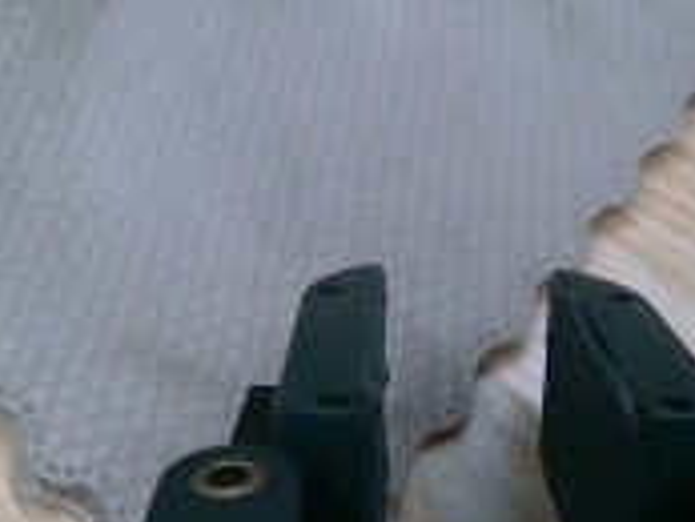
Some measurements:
How much more depth does point (x=520, y=174) have than point (x=564, y=323)?
[A] 4.3 cm [B] 6.4 cm
-> A
I want to know how far point (x=371, y=66) is from point (x=427, y=50).
[A] 1.0 cm [B] 2.1 cm
-> A
What is the distance between the camera and point (x=427, y=50)?
[A] 14.8 cm [B] 20.7 cm [C] 29.0 cm [D] 40.6 cm
-> A
Give me the range from the camera to point (x=78, y=459).
[A] 5.1 cm [B] 10.3 cm
-> B
Need depth of point (x=411, y=331) from the camera.
[A] 6.3 cm [B] 11.9 cm
-> B
Straight-line distance, point (x=78, y=459) to point (x=520, y=174)?
[A] 7.5 cm [B] 10.7 cm
-> A
